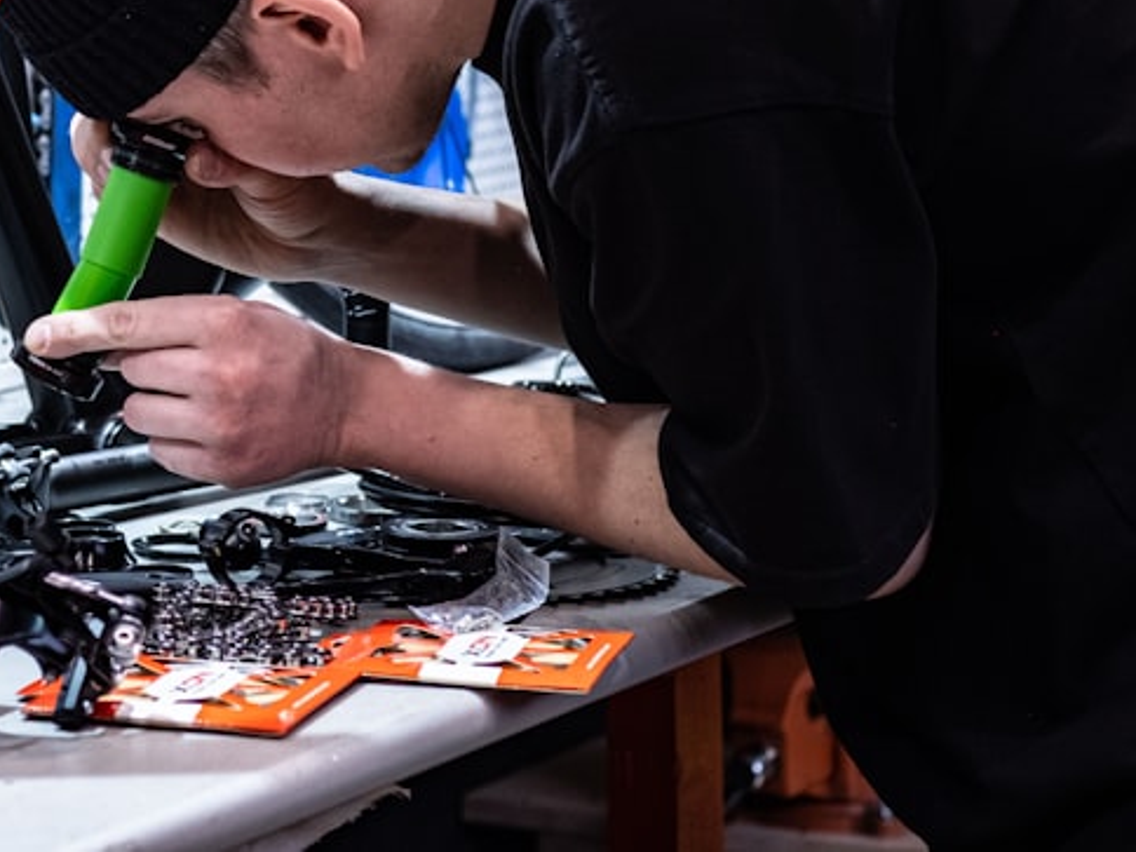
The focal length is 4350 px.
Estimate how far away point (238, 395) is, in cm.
206.7
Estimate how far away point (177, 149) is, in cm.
211.5
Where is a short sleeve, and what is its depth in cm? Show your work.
Location: (773, 334)
Edges: (712, 118), (848, 602)
Span in the image = √((848 - 712)² + (602 - 118)²) = 503 px
True span ≈ 22.3 cm
Depth = focal length · true span / span in the image = 4350 · 22.3 / 503 = 192.9 cm
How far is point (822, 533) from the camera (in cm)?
194.5
